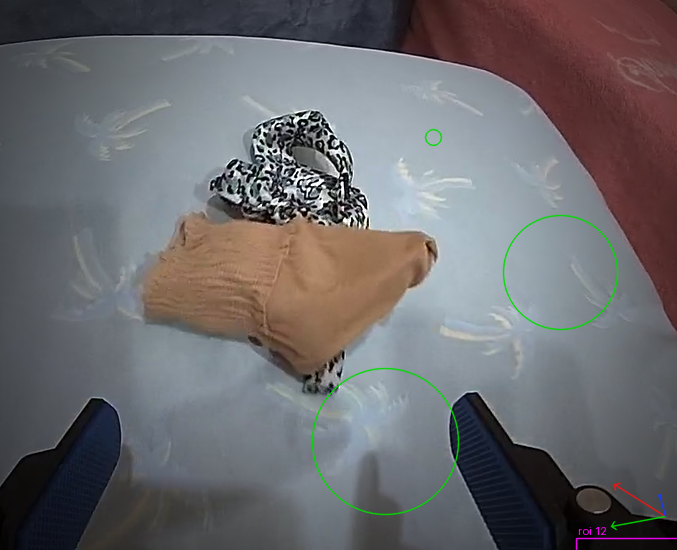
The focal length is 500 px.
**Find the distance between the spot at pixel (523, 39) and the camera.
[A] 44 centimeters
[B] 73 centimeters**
[A]

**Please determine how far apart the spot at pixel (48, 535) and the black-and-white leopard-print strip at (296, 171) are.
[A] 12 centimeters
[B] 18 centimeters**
[B]

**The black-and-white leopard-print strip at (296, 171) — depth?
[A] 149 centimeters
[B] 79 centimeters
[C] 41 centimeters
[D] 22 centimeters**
[D]

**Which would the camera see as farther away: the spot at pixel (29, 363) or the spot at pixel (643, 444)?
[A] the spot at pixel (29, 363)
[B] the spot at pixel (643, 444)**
[B]

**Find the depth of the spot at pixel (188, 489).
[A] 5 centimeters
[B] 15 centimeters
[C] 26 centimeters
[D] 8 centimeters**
[B]

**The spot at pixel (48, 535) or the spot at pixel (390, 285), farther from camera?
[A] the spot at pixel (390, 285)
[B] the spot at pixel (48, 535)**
[A]

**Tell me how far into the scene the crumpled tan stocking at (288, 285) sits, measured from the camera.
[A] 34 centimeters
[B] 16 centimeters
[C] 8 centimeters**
[B]

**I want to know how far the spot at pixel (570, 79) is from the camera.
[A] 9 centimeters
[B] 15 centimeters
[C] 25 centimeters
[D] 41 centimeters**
[D]

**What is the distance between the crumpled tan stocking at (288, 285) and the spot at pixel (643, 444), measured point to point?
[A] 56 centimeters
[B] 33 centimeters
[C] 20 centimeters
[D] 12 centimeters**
[C]

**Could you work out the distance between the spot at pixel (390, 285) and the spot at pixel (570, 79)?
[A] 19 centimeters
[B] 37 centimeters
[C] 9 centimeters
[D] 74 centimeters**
[B]

